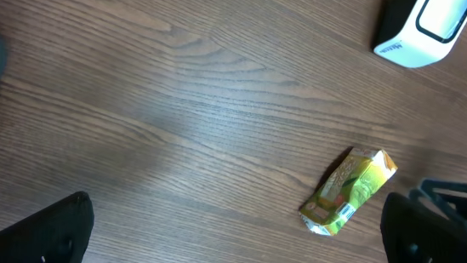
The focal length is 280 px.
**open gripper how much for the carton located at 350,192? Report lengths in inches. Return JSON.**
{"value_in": 2.5}

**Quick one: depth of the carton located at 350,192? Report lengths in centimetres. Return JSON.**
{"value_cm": 34.1}

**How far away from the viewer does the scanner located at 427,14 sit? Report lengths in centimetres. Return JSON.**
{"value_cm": 36.5}

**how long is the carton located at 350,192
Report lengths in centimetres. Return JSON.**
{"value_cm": 14.0}

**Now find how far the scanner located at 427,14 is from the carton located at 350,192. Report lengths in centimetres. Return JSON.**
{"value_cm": 25.8}

